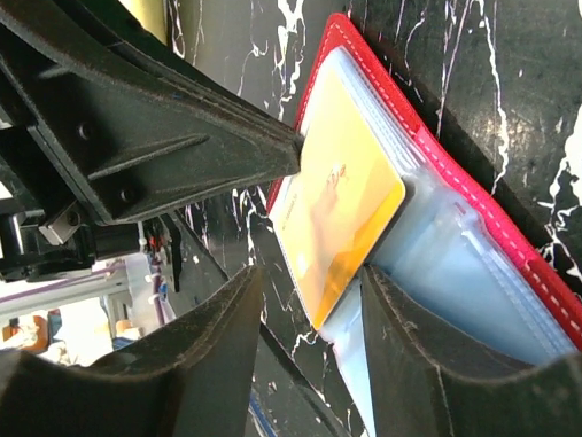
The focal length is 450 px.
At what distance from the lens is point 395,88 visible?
5.01 inches

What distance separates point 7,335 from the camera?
133.6 cm

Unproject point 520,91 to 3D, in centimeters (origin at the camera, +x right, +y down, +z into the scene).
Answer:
(5.2, -2.9, 9.8)

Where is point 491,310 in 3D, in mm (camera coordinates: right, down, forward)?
(47, 21, 102)

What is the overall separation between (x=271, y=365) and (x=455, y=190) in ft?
0.646

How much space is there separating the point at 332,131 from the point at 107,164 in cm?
8.9

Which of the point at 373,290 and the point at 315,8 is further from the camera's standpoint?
the point at 315,8

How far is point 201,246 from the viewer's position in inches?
14.12

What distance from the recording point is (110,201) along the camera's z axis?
0.598ft

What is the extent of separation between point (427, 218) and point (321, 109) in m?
0.057

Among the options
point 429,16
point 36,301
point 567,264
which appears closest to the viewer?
point 567,264

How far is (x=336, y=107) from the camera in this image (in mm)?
145

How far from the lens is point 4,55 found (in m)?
0.148

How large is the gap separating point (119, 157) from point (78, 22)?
0.163 feet

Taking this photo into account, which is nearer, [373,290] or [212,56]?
[373,290]

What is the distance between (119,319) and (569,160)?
3.355 ft

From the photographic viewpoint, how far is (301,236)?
17.7 cm

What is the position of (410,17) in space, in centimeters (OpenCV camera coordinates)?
(3.3, -5.6, 12.3)

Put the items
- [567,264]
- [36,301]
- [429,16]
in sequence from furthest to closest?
[36,301]
[429,16]
[567,264]

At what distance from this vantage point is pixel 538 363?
92 millimetres

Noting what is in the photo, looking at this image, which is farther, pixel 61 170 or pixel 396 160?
pixel 61 170

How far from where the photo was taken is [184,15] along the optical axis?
0.291 metres

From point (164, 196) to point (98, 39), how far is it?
2.48 inches
